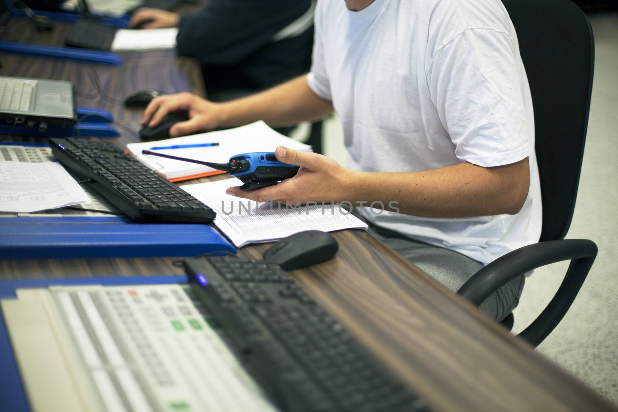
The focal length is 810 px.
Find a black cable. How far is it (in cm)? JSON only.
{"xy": [95, 211], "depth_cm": 126.1}
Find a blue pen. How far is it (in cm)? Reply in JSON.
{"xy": [184, 146], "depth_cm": 153.0}
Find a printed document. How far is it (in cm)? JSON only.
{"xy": [267, 216], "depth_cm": 128.0}
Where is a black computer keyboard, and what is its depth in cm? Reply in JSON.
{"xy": [128, 182], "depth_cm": 129.7}
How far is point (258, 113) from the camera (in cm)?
180.2
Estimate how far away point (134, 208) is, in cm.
121.9
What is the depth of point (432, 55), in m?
1.360
